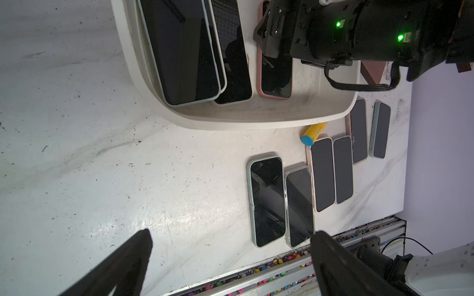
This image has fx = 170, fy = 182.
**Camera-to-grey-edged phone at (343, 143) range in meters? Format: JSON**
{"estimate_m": 0.402}

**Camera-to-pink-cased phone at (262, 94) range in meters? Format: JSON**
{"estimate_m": 0.292}

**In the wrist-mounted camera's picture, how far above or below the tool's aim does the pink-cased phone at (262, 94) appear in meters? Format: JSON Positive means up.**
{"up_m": 0.032}

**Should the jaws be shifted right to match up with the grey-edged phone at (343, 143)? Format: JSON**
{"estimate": true}

